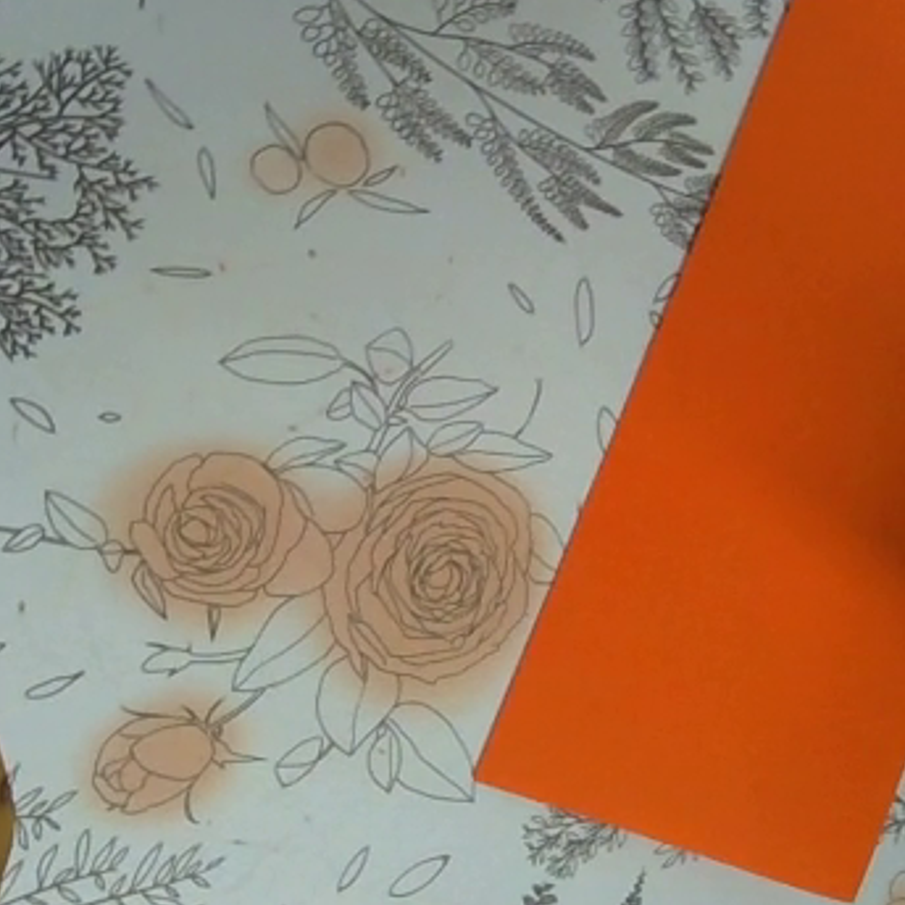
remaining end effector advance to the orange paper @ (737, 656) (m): 0.11
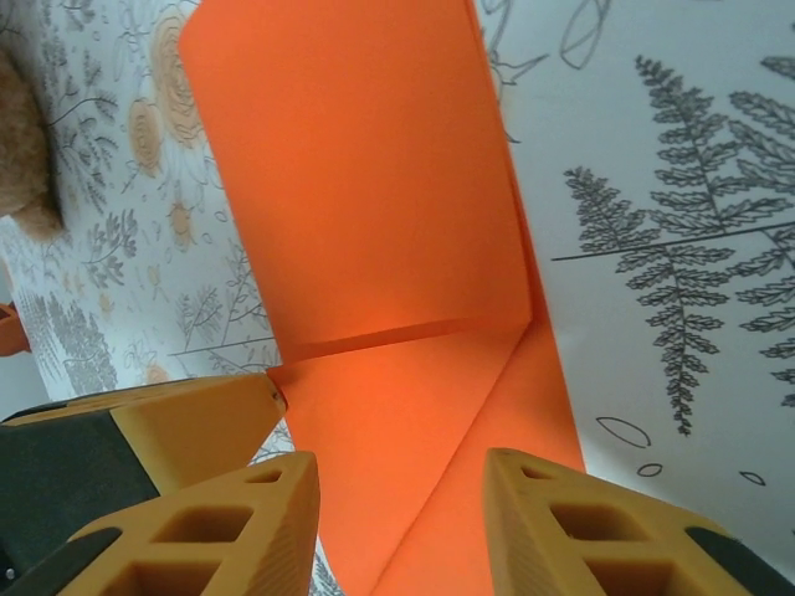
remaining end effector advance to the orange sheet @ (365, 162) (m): 0.05
